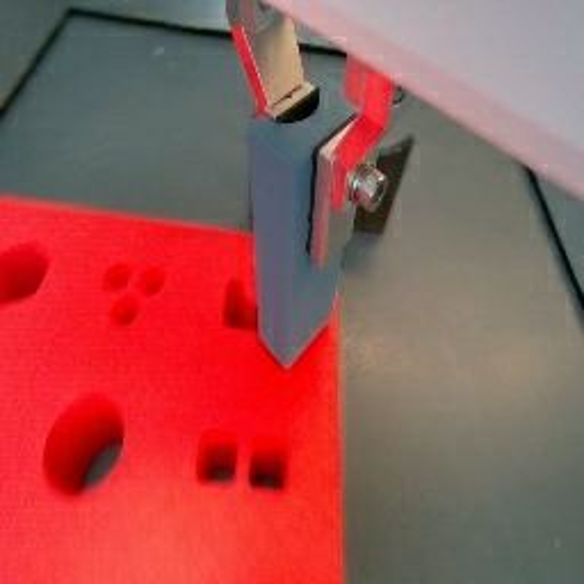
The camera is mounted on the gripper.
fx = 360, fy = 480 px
1. Quick one: pixel (x=277, y=163) nearer the lens than pixel (x=26, y=108)? Return a boolean.
true
2. Say the depth of pixel (x=341, y=299).
28.2cm
3. Distance of pixel (x=261, y=165) from camera < 20cm? Return a boolean.
true
4. what is distance of pixel (x=309, y=268) to the camera
15.5cm
